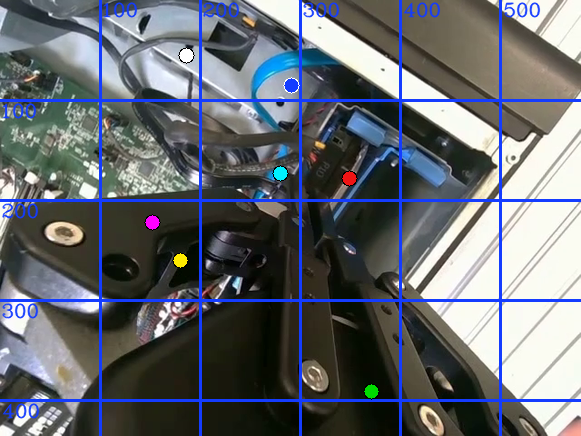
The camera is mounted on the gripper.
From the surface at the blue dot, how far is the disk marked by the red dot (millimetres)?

74

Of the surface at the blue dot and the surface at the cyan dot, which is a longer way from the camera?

surface at the blue dot

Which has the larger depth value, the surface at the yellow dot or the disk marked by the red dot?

disk marked by the red dot

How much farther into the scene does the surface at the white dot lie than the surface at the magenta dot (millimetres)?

126

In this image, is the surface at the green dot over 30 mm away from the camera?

yes

